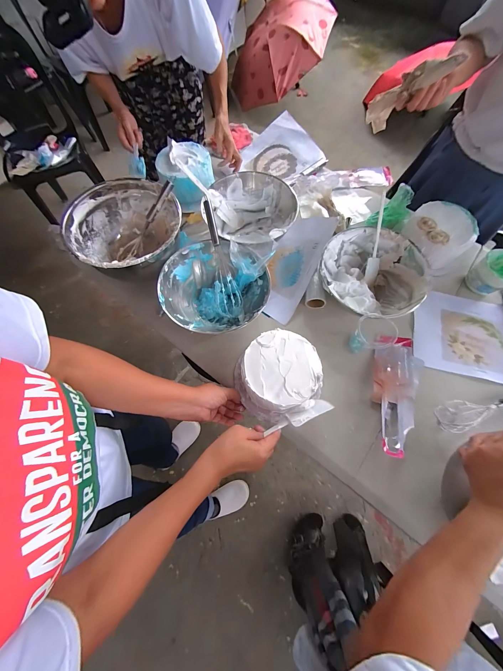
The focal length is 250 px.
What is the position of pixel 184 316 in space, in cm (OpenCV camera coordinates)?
(-16.0, -4.5, 60.5)

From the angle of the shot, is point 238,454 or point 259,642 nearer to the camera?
point 238,454

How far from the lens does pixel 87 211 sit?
0.622 m

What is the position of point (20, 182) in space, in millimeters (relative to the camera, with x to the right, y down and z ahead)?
(-1370, -905, 1502)

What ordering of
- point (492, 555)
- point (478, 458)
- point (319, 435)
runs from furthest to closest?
point (319, 435) > point (478, 458) > point (492, 555)

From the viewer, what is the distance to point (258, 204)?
74.6 cm

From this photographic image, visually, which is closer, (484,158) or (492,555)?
(492,555)

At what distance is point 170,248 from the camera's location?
0.591m

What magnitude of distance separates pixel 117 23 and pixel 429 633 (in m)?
1.298

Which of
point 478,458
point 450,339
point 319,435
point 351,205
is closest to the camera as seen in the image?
point 478,458

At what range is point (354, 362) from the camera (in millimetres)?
593

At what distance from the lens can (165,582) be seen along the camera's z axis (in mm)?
1036

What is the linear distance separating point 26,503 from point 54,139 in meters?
2.141

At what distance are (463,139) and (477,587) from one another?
979 mm

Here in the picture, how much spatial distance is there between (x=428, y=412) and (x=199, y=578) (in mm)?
1157

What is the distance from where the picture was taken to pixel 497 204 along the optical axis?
75.9 cm

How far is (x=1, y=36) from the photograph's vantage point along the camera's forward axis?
1357mm

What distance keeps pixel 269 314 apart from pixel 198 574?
1.168 metres

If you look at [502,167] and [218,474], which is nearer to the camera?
[218,474]

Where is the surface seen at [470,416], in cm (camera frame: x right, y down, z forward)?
(44.2, 16.4, 51.3)

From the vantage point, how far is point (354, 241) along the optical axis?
657 millimetres

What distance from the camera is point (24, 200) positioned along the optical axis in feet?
6.710

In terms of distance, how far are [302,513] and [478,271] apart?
1.121m
